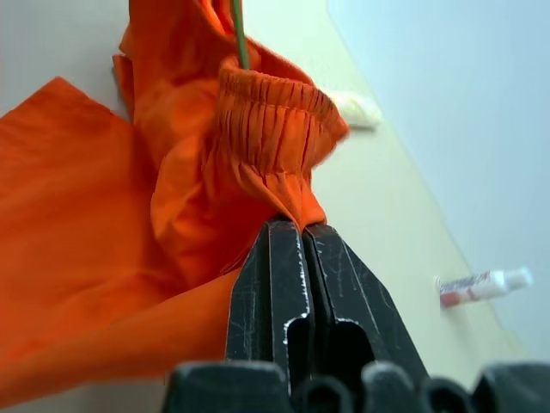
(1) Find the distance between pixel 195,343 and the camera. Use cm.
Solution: roughly 9.0cm
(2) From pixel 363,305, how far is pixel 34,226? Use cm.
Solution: roughly 20.7cm
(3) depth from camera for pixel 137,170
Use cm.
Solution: roughly 23.5cm
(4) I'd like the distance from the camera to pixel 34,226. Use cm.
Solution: roughly 19.8cm
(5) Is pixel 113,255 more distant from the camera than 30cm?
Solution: no
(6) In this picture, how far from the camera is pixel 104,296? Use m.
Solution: roughly 0.189m
